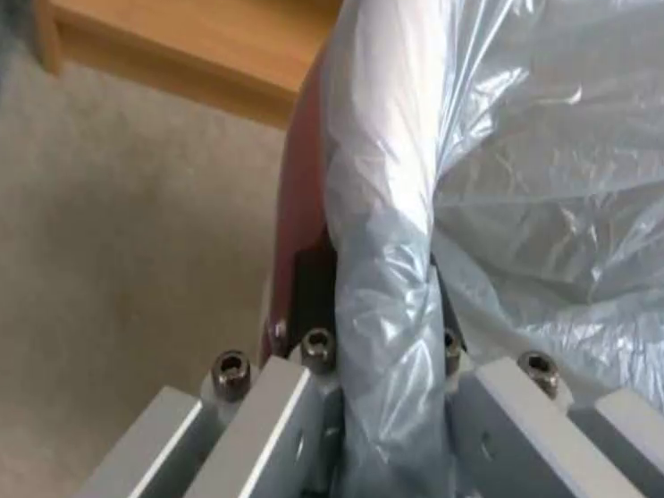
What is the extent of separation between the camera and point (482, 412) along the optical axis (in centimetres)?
8.7

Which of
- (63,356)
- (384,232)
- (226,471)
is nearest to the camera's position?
(226,471)

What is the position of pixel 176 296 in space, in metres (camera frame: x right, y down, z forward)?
(-0.140, 0.032, 0.392)

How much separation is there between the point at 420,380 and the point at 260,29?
0.390 meters

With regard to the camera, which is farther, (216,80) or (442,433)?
(216,80)

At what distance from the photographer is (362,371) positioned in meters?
0.091

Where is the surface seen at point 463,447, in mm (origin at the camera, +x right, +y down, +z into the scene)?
(28, 31, 95)

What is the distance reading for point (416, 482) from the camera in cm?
9.2

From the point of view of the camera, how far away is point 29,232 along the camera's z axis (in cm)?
35.4

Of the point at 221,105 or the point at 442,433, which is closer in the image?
the point at 442,433

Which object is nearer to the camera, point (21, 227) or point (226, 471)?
point (226, 471)

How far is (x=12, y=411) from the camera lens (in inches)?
12.62

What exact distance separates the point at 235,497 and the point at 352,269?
0.043 metres

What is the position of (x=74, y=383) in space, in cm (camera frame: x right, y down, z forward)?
(-20.4, 8.0, 34.2)

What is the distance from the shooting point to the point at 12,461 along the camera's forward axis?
1.031 ft

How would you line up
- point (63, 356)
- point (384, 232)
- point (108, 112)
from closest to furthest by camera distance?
point (384, 232) < point (63, 356) < point (108, 112)

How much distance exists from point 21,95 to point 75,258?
0.127 meters

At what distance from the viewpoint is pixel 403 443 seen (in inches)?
3.52

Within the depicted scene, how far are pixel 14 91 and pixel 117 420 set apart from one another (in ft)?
0.786

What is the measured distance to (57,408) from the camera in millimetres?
333

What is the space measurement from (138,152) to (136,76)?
59mm

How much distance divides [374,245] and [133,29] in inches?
14.04

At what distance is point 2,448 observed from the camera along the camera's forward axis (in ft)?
1.028
